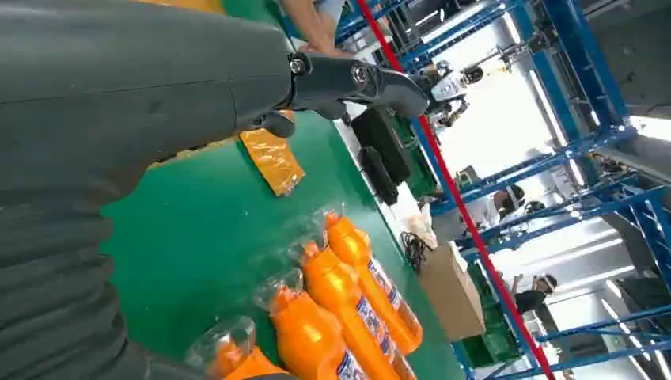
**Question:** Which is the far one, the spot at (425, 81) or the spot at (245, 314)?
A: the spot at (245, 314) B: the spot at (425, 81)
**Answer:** B

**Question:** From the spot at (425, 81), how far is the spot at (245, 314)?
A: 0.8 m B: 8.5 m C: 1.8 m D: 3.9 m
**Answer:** D

